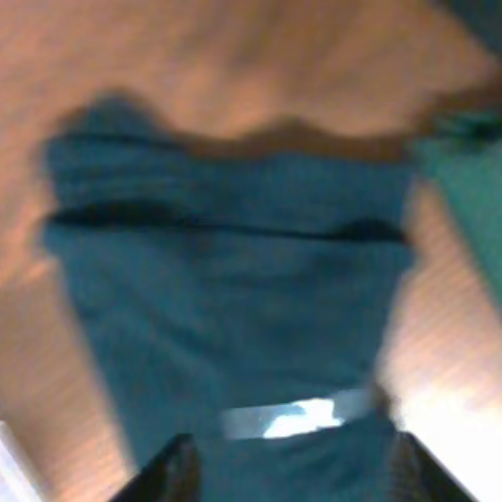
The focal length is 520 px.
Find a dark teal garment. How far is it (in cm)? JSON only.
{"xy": [236, 303], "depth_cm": 22.7}
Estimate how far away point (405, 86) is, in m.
0.210
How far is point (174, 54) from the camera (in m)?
0.217
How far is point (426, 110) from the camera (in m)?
0.210
